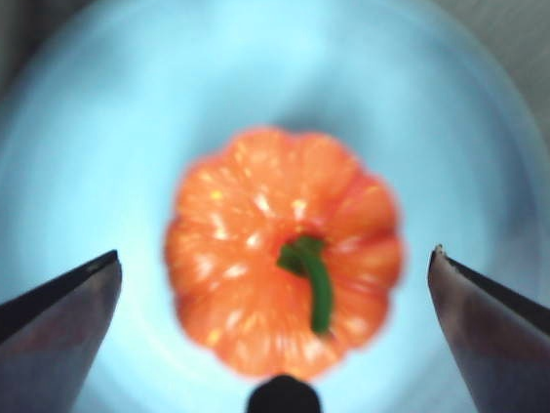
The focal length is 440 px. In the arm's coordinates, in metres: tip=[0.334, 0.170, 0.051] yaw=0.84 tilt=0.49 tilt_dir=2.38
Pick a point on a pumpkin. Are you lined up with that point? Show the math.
Pumpkin: at (284, 248)
Where the gripper would land: (276, 262)
Error right in the picture ≈ 0.002 m
Error up in the picture ≈ 0.006 m
Picture right, in the arm's axes = (cos(yaw), sin(yaw)) = (cos(0.84), sin(0.84)) = (0.667, 0.745)
Picture up, in the arm's axes = (-sin(yaw), cos(yaw)) = (-0.745, 0.667)
Move = error right * picture right + error up * picture up = 0.002 * (0.667, 0.745) + 0.006 * (-0.745, 0.667) = (-0.003, 0.005) m
New position = tip + move = (0.334, 0.170) + (-0.003, 0.005) = (0.331, 0.175) m
Length of the move = sqrt((-0.003)^2 + 0.005^2) = 0.006 m
Lined up (within 0.02 m)? 0.006 < 0.02, so yes
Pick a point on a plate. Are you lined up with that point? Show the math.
Plate: at (104, 140)
Where the gripper would land: (276, 262)
Error right in the picture ≈ -0.067 m
Error up in the picture ≈ 0.045 m
Picture right, in the arm's axes = (cos(yaw), sin(yaw)) = (cos(0.84), sin(0.84)) = (0.667, 0.745)
Picture up, in the arm's axes = (-sin(yaw), cos(yaw)) = (-0.745, 0.667)
Move = error right * picture right + error up * picture up = -0.067 * (0.667, 0.745) + 0.045 * (-0.745, 0.667) = (-0.078, -0.020) m
New position = tip + move = (0.334, 0.170) + (-0.078, -0.020) = (0.256, 0.150) m
Length of the move = sqrt((-0.078)^2 + (-0.020)^2) = 0.081 m
Lined up (within 0.02 m)? 0.081 >= 0.02, so no
